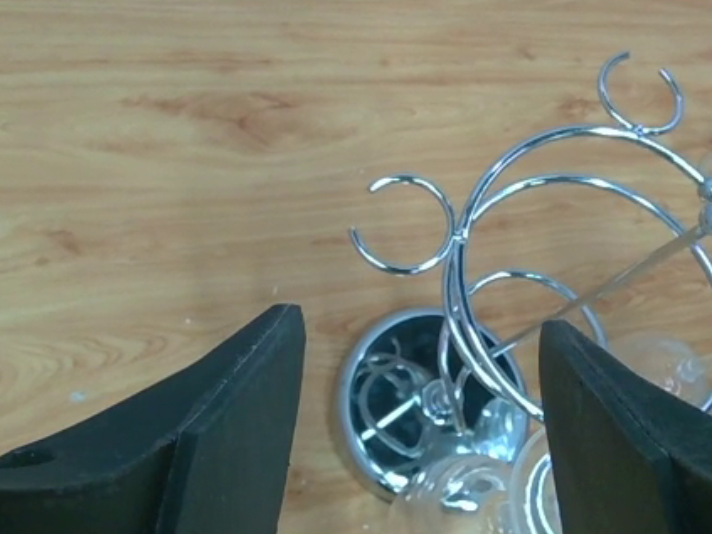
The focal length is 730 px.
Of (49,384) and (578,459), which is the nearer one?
(578,459)

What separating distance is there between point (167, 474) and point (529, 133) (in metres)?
0.615

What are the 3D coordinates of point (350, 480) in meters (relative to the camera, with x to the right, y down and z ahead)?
(-0.002, 0.144, 0.500)

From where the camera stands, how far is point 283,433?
0.435 ft

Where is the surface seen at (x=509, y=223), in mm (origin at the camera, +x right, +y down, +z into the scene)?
(131, -37, 607)

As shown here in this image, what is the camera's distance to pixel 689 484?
2.55 inches

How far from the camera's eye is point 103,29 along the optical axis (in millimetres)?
579

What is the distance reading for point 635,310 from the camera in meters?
0.607

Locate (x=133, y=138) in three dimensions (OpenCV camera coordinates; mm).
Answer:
(-163, -95, 551)

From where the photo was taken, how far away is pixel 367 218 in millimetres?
576

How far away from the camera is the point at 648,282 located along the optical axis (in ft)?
2.040

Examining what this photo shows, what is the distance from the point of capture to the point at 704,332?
616 millimetres

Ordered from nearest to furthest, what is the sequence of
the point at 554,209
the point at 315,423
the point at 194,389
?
1. the point at 194,389
2. the point at 315,423
3. the point at 554,209

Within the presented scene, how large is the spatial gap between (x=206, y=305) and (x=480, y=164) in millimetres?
263

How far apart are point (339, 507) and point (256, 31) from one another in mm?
386

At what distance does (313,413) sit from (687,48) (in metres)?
0.565

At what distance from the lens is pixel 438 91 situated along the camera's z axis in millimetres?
639

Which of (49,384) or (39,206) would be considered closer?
(49,384)

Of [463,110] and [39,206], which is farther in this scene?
[463,110]

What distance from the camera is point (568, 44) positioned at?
0.701m

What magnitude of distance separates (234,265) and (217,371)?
0.432 meters

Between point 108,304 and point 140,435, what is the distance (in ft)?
1.449

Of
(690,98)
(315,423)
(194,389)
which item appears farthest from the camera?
(690,98)
